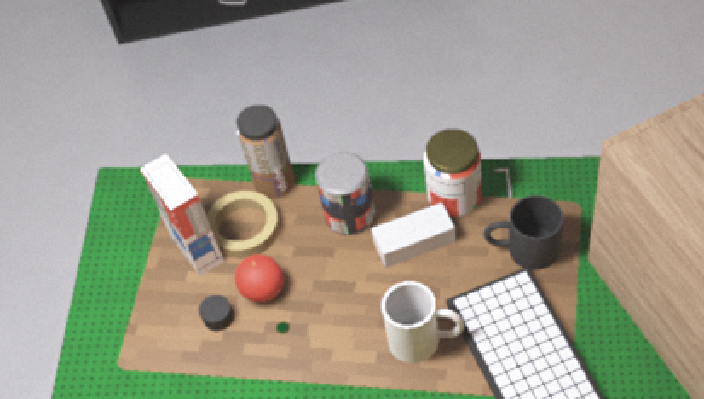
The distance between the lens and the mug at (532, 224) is 160 centimetres.
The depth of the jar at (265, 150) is 160 centimetres.
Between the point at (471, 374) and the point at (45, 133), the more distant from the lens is the point at (45, 133).
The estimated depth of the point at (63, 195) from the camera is 257 centimetres.
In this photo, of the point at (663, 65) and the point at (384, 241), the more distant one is the point at (663, 65).
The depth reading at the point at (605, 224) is 145 centimetres.
